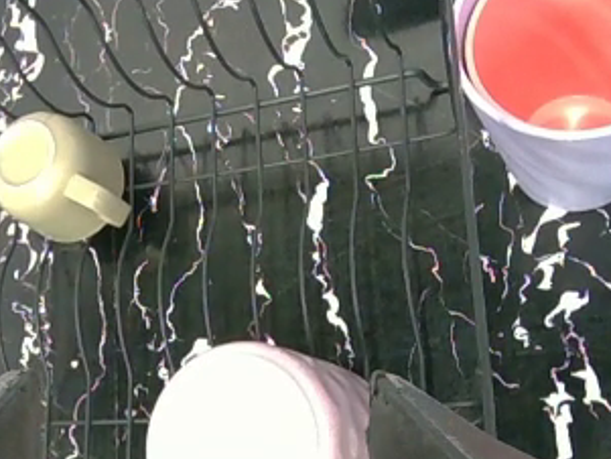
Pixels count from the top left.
Query: Cropping steadily from the left border, which object starts losing pixels first: the mug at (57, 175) or the mauve cup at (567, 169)?
Result: the mug
Query: If the mauve cup were pulled directly toward the mug, would it move to the right or left in the image?
Result: left
